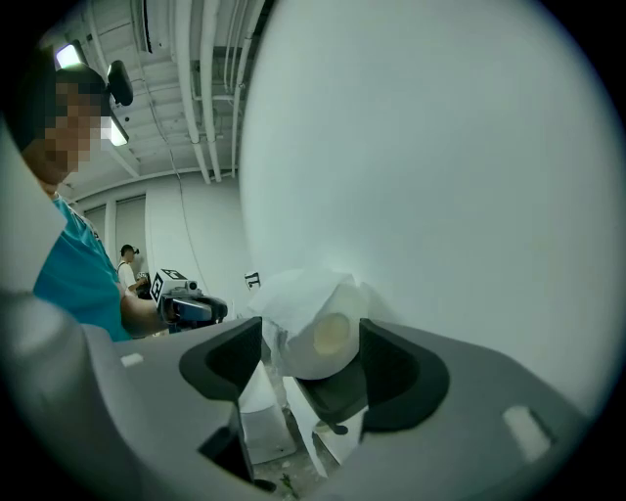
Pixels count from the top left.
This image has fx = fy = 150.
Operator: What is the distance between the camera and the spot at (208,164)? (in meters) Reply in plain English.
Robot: The spot at (208,164) lies at roughly 1.679 m from the camera.
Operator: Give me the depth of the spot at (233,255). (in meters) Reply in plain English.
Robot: From the lens, the spot at (233,255) is about 1.945 m away.
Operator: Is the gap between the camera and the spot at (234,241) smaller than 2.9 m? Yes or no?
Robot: yes
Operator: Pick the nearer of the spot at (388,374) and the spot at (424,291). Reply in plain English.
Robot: Between the spot at (388,374) and the spot at (424,291), the one more in the foreground is the spot at (388,374).
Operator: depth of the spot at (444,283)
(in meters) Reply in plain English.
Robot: The scene depth at the spot at (444,283) is 0.085 m.
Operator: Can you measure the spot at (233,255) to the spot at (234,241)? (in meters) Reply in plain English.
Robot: The Euclidean distance from the spot at (233,255) to the spot at (234,241) measures 0.210 m.
